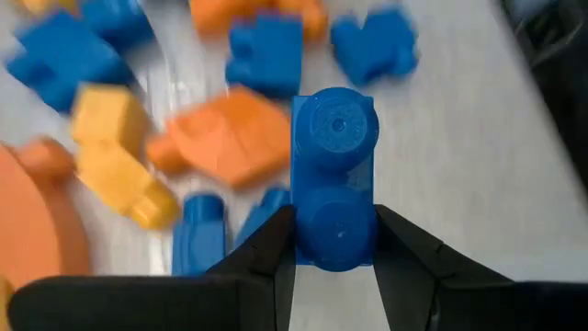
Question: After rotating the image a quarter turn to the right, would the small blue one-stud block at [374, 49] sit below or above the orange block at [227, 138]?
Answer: below

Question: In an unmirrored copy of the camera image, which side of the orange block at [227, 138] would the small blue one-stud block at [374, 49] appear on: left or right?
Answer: right

